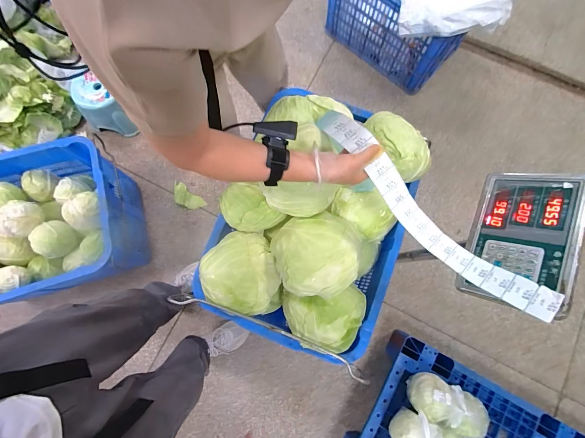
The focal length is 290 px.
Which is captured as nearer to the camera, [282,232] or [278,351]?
[282,232]

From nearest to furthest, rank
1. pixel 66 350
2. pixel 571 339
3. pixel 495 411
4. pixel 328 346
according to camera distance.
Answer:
1. pixel 66 350
2. pixel 328 346
3. pixel 495 411
4. pixel 571 339

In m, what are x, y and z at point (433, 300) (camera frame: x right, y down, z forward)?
(0.589, 0.341, 1.201)

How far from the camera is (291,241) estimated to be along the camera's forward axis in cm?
61.7

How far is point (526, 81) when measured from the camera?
1.42 m

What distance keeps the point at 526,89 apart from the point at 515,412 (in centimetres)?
143.1

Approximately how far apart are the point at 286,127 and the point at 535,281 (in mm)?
459

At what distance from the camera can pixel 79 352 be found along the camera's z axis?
519mm

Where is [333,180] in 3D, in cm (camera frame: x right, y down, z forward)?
(6.8, -6.3, 47.7)

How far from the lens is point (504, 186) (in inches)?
21.29

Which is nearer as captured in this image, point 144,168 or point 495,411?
point 495,411

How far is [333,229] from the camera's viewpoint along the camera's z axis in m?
0.62

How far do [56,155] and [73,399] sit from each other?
0.91 m

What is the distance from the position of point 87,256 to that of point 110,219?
0.14 metres

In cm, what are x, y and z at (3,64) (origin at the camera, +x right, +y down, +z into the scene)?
(-124.5, -66.4, 123.6)

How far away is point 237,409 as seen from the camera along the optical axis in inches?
43.51

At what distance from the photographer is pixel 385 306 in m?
1.20

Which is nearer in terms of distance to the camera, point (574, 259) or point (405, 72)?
point (574, 259)

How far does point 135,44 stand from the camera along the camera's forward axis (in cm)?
22.0

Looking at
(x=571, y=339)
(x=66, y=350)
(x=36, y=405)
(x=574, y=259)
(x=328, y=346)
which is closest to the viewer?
(x=36, y=405)

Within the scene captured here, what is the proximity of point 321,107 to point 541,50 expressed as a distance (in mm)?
1494

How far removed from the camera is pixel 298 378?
1.13 meters

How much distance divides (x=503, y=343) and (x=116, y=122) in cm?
189.8
